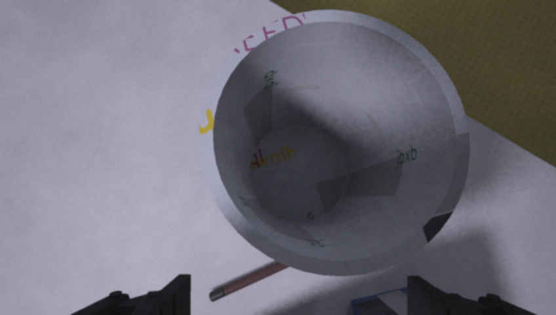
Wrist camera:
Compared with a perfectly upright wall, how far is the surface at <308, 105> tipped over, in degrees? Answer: 3
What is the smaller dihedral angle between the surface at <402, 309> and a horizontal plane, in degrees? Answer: 90
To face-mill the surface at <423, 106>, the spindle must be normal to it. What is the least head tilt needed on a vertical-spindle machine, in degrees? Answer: 89
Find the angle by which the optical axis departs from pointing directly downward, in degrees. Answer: 10
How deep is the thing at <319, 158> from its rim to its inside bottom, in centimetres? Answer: 13
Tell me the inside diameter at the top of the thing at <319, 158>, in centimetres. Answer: 9
